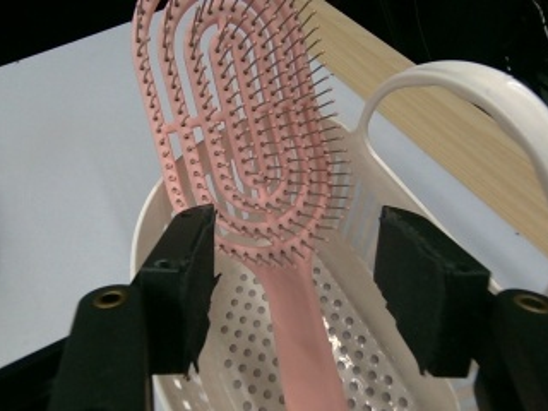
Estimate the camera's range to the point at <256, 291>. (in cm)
22 centimeters or so.
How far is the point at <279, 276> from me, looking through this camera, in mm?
I'd say 144 millimeters.
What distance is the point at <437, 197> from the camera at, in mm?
About 265 millimeters.
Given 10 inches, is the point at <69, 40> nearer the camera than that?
No.
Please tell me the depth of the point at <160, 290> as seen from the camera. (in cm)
It's about 7 centimeters away.
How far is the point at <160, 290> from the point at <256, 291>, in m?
~0.16 meters
